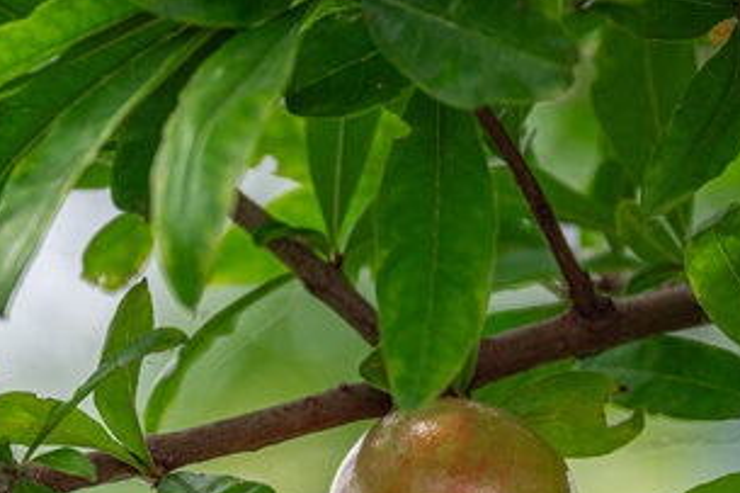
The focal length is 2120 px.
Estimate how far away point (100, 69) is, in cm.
41.2
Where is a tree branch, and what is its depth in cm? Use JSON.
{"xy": [547, 219], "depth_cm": 48.3}
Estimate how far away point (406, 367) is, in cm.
39.4
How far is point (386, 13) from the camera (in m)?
0.396
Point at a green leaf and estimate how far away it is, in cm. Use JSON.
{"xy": [433, 251], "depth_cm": 41.1}
